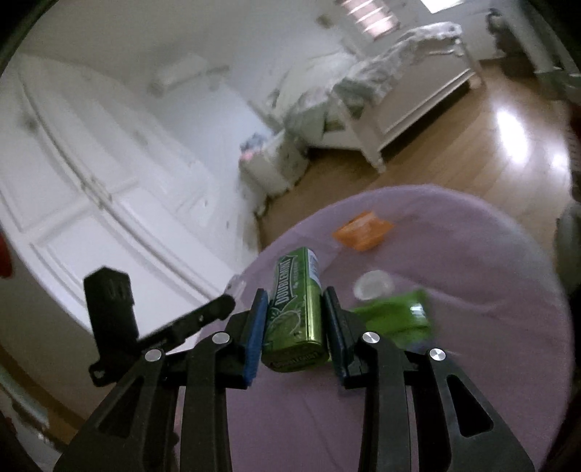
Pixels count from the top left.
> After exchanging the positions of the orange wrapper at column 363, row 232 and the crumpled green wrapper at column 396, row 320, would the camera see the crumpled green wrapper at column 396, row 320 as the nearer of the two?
No
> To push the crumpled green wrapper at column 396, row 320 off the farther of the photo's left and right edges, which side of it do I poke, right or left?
Right
